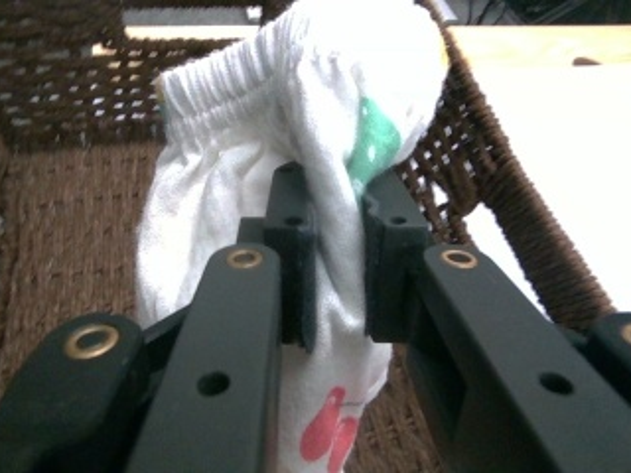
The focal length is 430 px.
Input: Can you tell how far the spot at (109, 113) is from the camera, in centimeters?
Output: Roughly 27.9 centimeters from the viewpoint.
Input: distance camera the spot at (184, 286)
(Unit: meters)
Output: The spot at (184, 286) sits about 0.112 meters away.
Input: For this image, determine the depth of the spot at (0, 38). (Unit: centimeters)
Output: That's 21.6 centimeters.
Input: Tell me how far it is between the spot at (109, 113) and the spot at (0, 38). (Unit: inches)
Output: About 2.8 inches apart.
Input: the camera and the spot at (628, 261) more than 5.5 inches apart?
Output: Yes
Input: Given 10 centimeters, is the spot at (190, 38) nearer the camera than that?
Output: No
